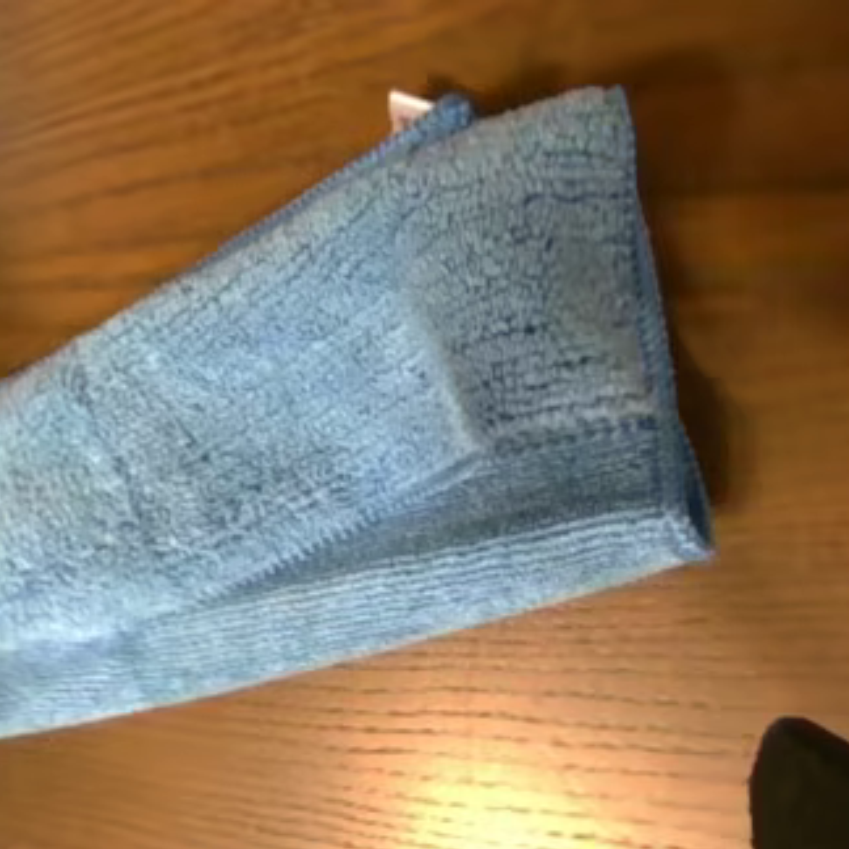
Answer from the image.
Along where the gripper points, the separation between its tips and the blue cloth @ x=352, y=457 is 10.5 cm.
